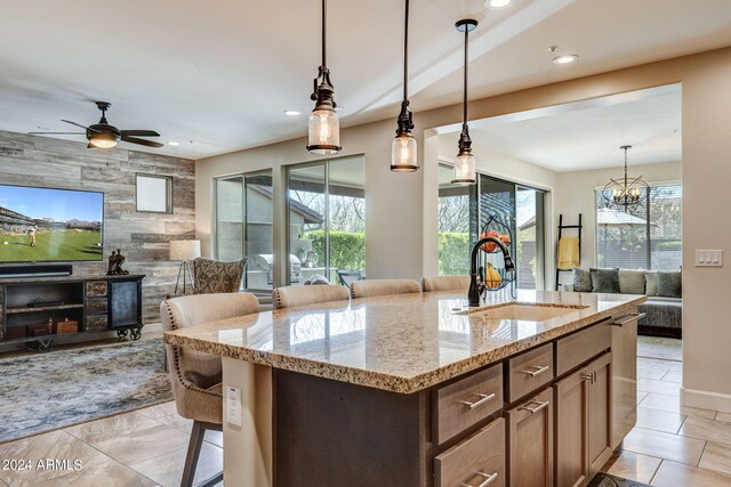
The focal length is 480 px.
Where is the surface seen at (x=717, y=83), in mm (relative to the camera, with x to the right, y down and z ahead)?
(2514, -1141, 3434)

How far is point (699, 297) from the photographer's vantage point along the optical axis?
3.51 metres

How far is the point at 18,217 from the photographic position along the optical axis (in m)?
5.60

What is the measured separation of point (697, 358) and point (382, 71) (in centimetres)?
319

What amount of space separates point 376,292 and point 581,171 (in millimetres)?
6944

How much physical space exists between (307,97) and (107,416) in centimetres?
307

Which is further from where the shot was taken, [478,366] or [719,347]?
[719,347]

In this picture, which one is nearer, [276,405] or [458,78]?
[276,405]

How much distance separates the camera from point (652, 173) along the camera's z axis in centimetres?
793

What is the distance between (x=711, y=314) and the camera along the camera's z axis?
3471mm

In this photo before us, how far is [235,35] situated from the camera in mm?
3135

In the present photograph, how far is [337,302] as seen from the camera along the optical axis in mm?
2506

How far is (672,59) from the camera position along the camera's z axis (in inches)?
141

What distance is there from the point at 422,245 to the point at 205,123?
9.06 feet

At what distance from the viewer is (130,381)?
423 centimetres

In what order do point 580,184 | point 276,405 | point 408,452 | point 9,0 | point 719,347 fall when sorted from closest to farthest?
point 408,452
point 276,405
point 9,0
point 719,347
point 580,184

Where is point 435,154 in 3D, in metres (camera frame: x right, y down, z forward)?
(0.74, -0.94, 5.05)

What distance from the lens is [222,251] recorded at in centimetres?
727

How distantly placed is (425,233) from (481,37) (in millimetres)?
2106

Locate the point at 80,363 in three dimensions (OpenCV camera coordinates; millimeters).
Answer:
(-2910, 1225, 4914)

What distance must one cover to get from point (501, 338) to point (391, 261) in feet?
11.8

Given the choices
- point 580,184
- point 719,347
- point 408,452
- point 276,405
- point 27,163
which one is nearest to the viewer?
point 408,452

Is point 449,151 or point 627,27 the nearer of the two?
point 627,27
